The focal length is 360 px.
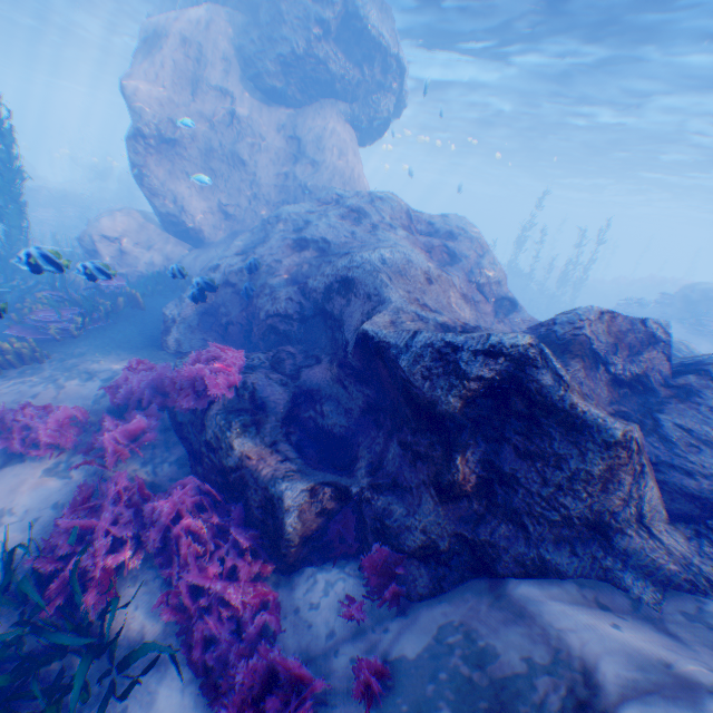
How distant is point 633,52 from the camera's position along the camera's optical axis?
14.4 m

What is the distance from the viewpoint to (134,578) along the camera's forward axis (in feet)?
15.1

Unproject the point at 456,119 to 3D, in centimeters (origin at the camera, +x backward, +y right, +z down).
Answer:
(-2795, 782, -1856)

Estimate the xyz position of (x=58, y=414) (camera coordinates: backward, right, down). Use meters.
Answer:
(-5.86, -4.90, 0.96)

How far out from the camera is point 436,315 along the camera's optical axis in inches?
232

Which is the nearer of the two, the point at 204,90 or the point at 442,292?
the point at 442,292

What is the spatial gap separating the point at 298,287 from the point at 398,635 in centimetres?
638

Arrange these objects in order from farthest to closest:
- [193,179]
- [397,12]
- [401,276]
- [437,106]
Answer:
[437,106] > [397,12] > [193,179] > [401,276]

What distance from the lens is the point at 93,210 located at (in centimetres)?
2309

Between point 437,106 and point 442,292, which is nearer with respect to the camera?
point 442,292

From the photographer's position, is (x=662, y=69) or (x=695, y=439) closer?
(x=695, y=439)

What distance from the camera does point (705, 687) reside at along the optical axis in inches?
89.9

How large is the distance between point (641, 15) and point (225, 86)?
48.3 feet

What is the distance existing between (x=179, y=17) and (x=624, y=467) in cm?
1855

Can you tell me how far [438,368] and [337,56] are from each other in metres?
14.9

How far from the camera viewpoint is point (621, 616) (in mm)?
3158

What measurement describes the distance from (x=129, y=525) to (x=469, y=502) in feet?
14.7

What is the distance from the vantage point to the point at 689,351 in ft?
26.8

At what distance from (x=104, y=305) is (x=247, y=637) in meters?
9.39

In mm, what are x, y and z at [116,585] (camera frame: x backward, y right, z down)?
(-4184, -2817, 2687)

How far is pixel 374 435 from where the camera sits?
5582mm

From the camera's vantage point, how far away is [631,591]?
132 inches

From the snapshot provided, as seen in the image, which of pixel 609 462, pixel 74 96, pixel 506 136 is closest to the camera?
pixel 609 462
